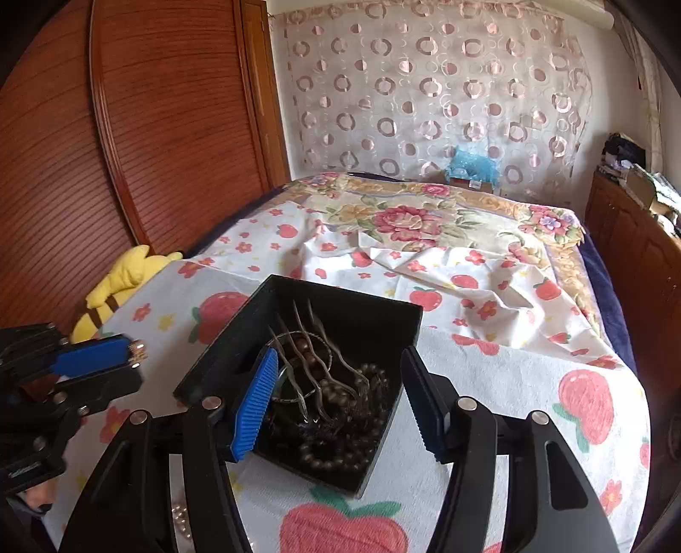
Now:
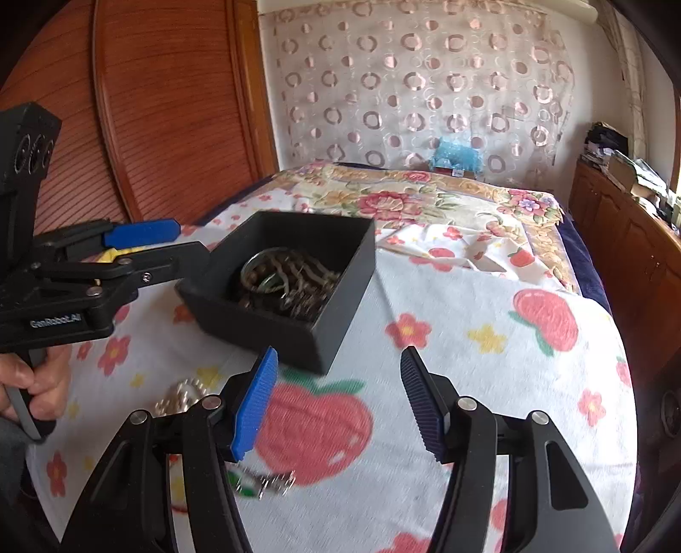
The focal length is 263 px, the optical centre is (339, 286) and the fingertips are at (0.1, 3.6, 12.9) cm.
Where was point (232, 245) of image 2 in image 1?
[241, 324]
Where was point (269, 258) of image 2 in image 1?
[288, 342]
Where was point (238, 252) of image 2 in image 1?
[248, 329]
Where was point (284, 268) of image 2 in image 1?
[307, 358]
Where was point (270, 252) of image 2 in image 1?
[288, 336]
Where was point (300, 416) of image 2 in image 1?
[333, 537]
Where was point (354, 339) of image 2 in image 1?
[391, 454]
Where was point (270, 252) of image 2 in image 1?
[288, 335]
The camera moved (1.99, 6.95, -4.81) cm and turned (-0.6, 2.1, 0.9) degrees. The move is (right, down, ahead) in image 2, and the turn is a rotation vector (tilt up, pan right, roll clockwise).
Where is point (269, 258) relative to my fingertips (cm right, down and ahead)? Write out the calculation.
Same point in image 1: (288, 342)
Lens distortion: small
Corrected for the turn = (288, 342) rotated by (0.6, -2.1, -0.9) degrees = (279, 340)
Disparity in y = 340 - 258 = 82 px
Pixels from centre = 340 - 286 = 54 px
Depth = (focal length * move down - pixels from centre * move ahead) / disparity = (263 * 6.95 - 54 * (-4.81)) / 82 = (1827.85 - (-259.74)) / 82 = 2087.59 / 82 = 25.5 cm
Right of the camera ≈ -7.0 cm
Down from the camera ≈ -2.8 cm
From the fingertips = (right, down, depth) - fingertips = (-7.0, -2.8, 25.5) - (0.1, 3.6, 12.9) = (-7.1, -6.4, 12.6) cm
Is that point where the fingertips would close? no
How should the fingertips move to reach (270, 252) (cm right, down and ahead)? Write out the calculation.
Same point in image 1: (288, 336)
Lens distortion: small
Corrected for the turn = (288, 336) rotated by (0.6, -2.1, -0.9) degrees = (279, 334)
Disparity in y = 334 - 252 = 82 px
Pixels from centre = 334 - 286 = 48 px
Depth = (focal length * move down - pixels from centre * move ahead) / disparity = (263 * 6.95 - 48 * (-4.81)) / 82 = (1827.85 - (-230.88)) / 82 = 2058.73 / 82 = 25.1 cm
Right of the camera ≈ -6.8 cm
Down from the camera ≈ -3.3 cm
From the fingertips = (right, down, depth) - fingertips = (-6.8, -3.3, 25.1) - (0.1, 3.6, 12.9) = (-6.9, -6.9, 12.2) cm
Is that point where the fingertips would close? no
